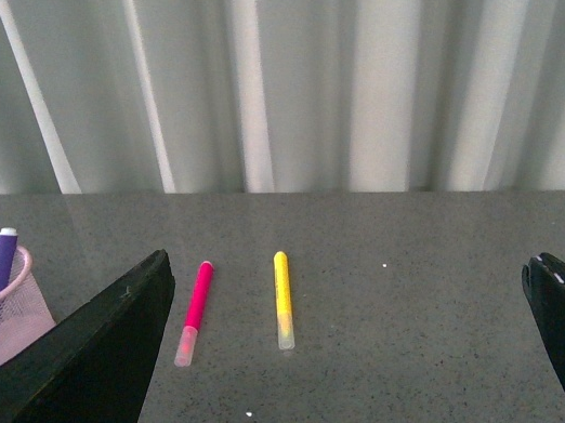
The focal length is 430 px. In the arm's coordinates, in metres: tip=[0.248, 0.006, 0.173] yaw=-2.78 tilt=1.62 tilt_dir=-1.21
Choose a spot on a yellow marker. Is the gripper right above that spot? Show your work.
Yellow marker: pixel (283, 311)
Spot straight below the gripper: below the picture
Error right in the picture ≈ -0.040 m
Error up in the picture ≈ 0.249 m
Picture right, in the arm's axes = (cos(yaw), sin(yaw)) = (cos(-2.78), sin(-2.78)) = (-0.935, -0.354)
Picture up, in the arm's axes = (-sin(yaw), cos(yaw)) = (0.354, -0.935)
Move = error right × picture right + error up × picture up = -0.040 × (-0.935, -0.354) + 0.249 × (0.354, -0.935) = (0.126, -0.219) m
Target = tip + move = (0.248, 0.006) + (0.126, -0.219) = (0.374, -0.213) m
Distance to move = √(0.126² + (-0.219)²) = 0.253 m
Lined up (within 0.02 m)? 0.253 ≥ 0.02, so no
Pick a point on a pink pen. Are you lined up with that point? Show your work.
Pink pen: pixel (195, 311)
Spot straight below the gripper: below the picture
Error right in the picture ≈ -0.132 m
Error up in the picture ≈ 0.251 m
Picture right, in the arm's axes = (cos(yaw), sin(yaw)) = (cos(-2.78), sin(-2.78)) = (-0.935, -0.354)
Picture up, in the arm's axes = (-sin(yaw), cos(yaw)) = (0.354, -0.935)
Move = error right × picture right + error up × picture up = -0.132 × (-0.935, -0.354) + 0.251 × (0.354, -0.935) = (0.212, -0.188) m
Target = tip + move = (0.248, 0.006) + (0.212, -0.188) = (0.460, -0.182) m
Distance to move = √(0.212² + (-0.188)²) = 0.283 m
Lined up (within 0.02 m)? 0.283 ≥ 0.02, so no
